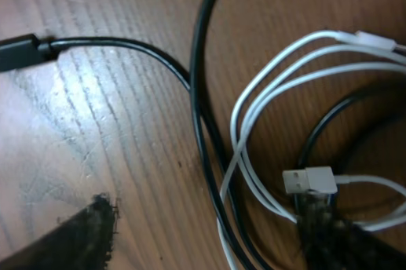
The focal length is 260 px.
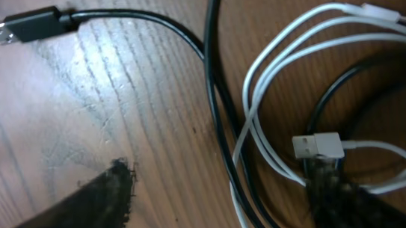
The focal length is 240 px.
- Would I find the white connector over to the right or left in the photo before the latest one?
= right
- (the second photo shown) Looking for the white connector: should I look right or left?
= right
